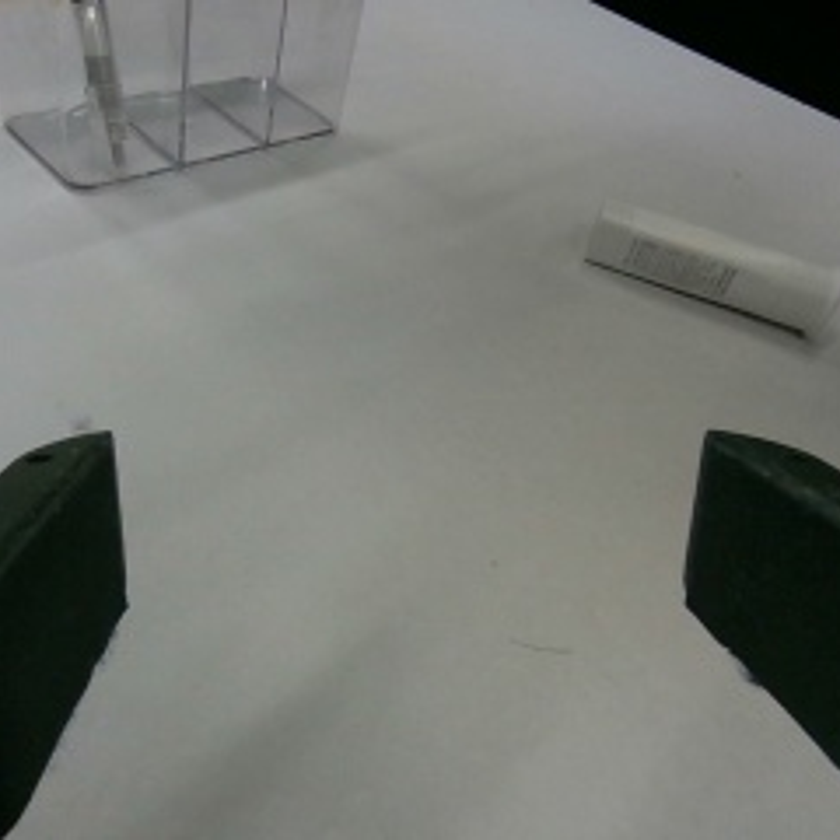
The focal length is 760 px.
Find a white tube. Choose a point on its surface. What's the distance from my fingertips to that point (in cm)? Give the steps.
Where the fingertips would meet: pixel (410, 471), depth ≈ 11.4 cm
White tube: pixel (715, 271), depth ≈ 27.7 cm
Ahead = object depth - fingertip depth = 27.7 - 11.4 = 16.3 cm
Right of the fingertips ≈ 12.6 cm
Down from the fingertips ≈ -6.2 cm
Distance = √(ahead² + right² + down²) = √(16.3² + 12.6² + (-6.2)²) = 21.5 cm
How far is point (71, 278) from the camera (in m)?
0.231
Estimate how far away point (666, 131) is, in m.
0.408
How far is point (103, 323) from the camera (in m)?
0.219
